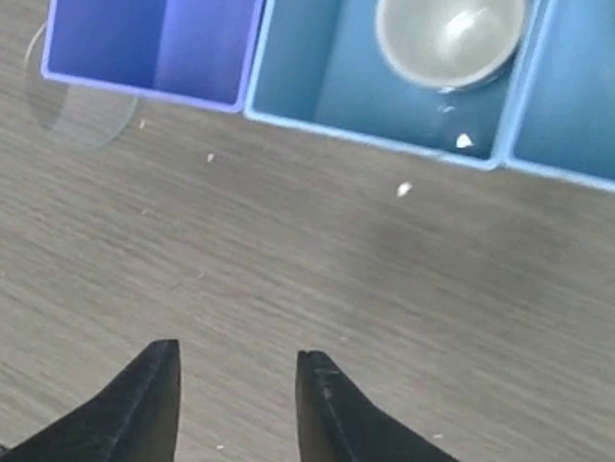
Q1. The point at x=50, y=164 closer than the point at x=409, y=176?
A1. nope

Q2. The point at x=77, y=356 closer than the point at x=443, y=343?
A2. nope

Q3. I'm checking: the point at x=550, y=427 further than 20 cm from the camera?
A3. yep

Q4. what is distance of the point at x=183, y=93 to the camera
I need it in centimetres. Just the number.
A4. 28.8

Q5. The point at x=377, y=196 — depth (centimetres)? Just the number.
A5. 27.2

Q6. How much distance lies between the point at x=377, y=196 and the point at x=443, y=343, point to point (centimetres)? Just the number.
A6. 6.2

